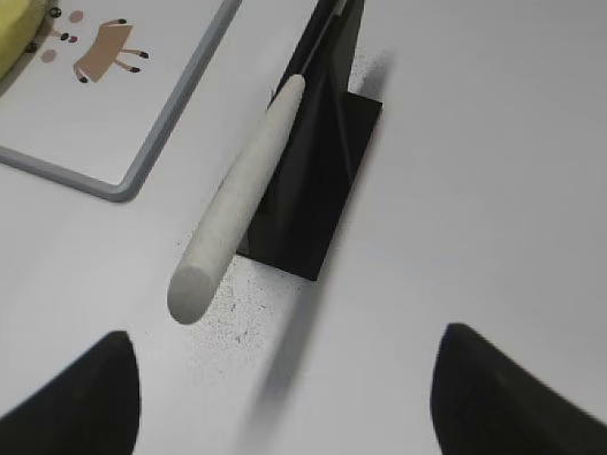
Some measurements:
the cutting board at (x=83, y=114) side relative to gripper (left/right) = left
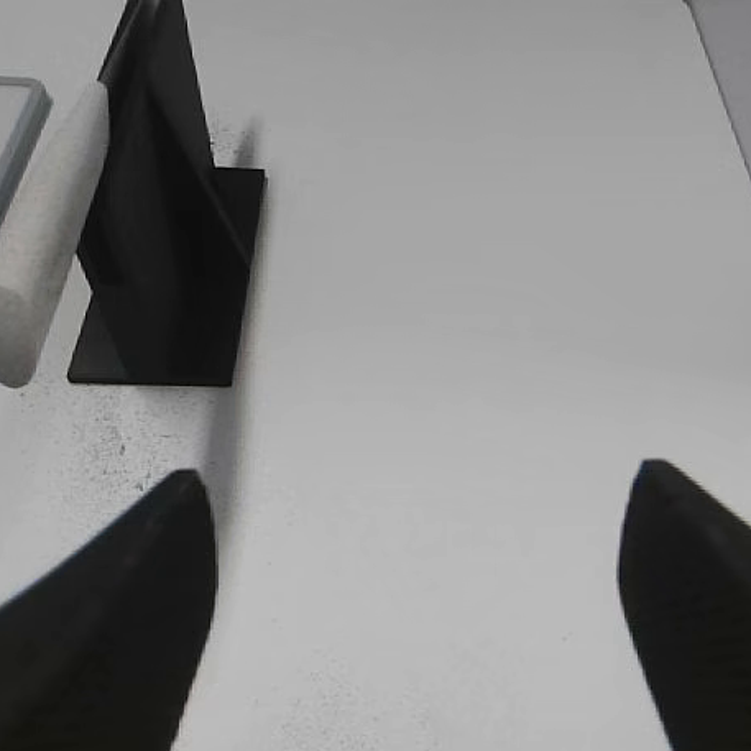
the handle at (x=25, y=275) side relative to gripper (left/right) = left
